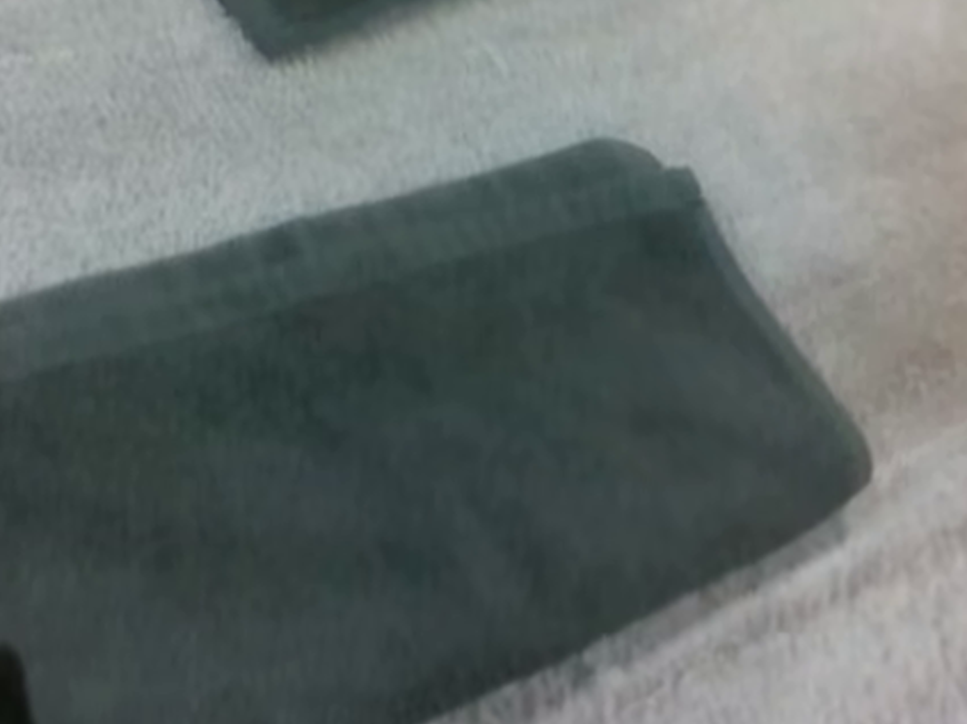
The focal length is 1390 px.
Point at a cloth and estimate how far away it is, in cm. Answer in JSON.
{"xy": [300, 485], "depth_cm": 37.5}
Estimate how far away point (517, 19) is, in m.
0.494
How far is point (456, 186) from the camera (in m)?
0.447
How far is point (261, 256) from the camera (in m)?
0.403
